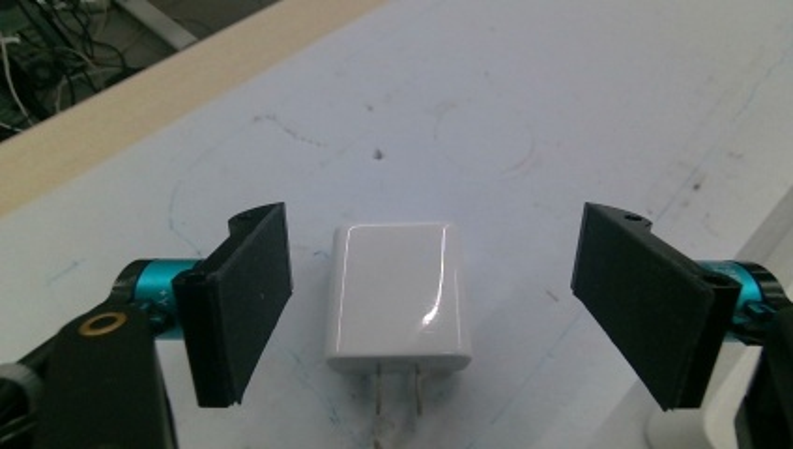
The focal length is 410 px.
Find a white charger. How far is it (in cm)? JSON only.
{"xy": [397, 322], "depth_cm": 12.9}
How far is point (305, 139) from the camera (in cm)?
20.2
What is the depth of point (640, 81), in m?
0.22
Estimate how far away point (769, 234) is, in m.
0.17
